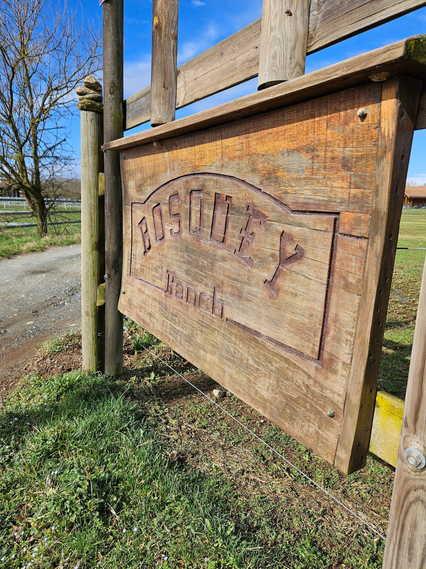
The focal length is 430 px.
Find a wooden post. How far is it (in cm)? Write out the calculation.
Location: (92, 222)
Edges: (92, 78), (92, 372)
Span in pixels = 372 - 78 = 294 px
Actual span: about 145.0 cm
Distance = focal length * actual span / span in pixels = 430 * 145.0 / 294 = 212.1 cm
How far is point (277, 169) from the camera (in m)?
0.979
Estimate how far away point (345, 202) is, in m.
0.833
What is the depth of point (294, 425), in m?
0.978
